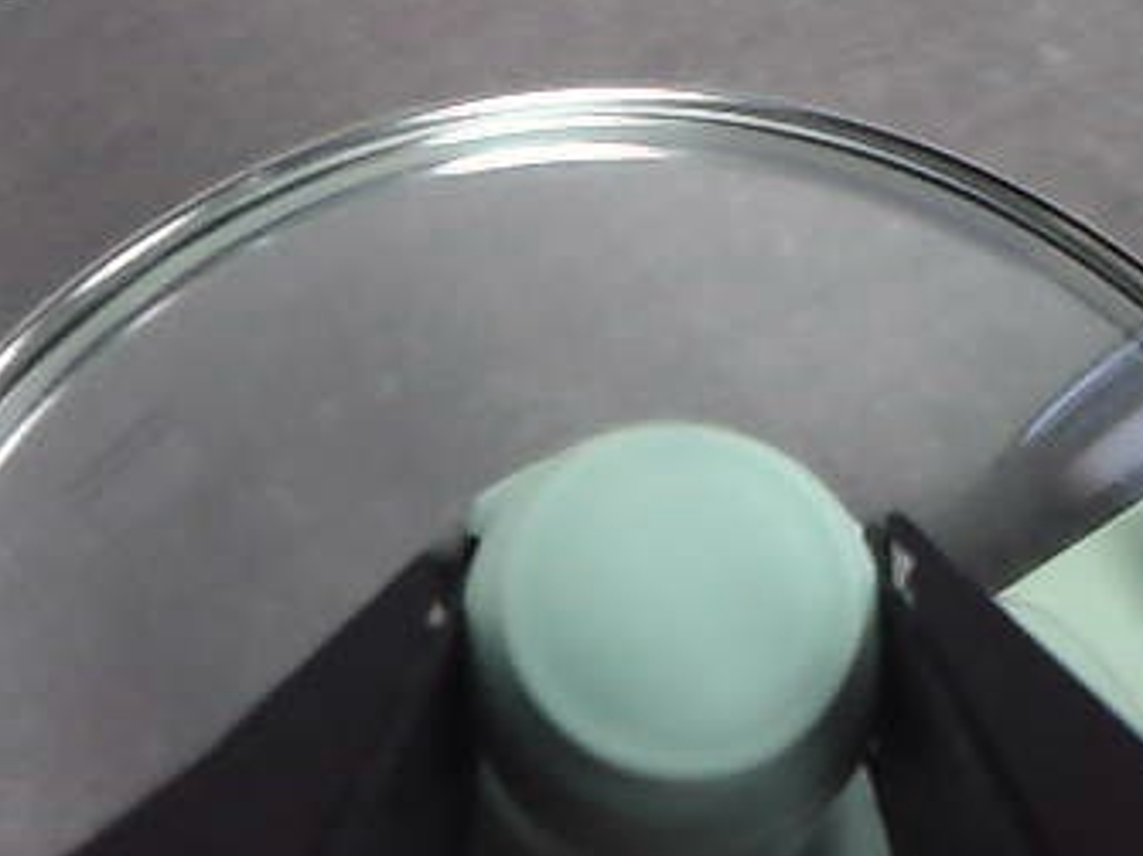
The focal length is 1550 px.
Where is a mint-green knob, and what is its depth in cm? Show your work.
Location: (667, 584)
Endpoints: (472, 647), (871, 647)
Apparent span = 871 − 472 = 399 px
Actual span ≈ 2.7 cm
Distance from the camera = focal length × actual span / apparent span = 1550 × 2.7 / 399 = 10.5 cm
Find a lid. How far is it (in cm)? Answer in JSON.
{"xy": [281, 390], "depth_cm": 16.5}
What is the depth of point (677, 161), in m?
0.180
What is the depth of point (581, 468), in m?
0.112
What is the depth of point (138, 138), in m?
0.517
